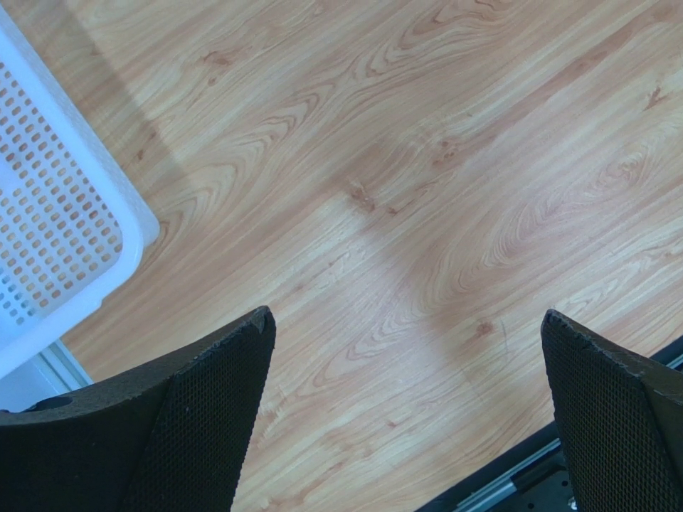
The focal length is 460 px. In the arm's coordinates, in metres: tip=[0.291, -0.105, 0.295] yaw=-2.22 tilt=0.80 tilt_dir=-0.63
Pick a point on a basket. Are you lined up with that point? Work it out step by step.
Basket: pixel (52, 225)
Going straight down, the gripper lands at: (416, 257)
Error right in the image ≈ -0.346 m
Error up in the image ≈ 0.029 m
Image right, in the arm's axes = (cos(yaw), sin(yaw)) = (cos(-2.22), sin(-2.22)) = (-0.605, -0.797)
Image up, in the arm's axes = (-sin(yaw), cos(yaw)) = (0.797, -0.605)
Move = error right * image right + error up * image up = -0.346 * (-0.605, -0.797) + 0.029 * (0.797, -0.605) = (0.232, 0.258) m
Target = tip + move = (0.291, -0.105) + (0.232, 0.258) = (0.523, 0.153) m
Distance to move = sqrt(0.232^2 + 0.258^2) = 0.347 m
Lined up (within 0.02 m)? 0.347 >= 0.02, so no
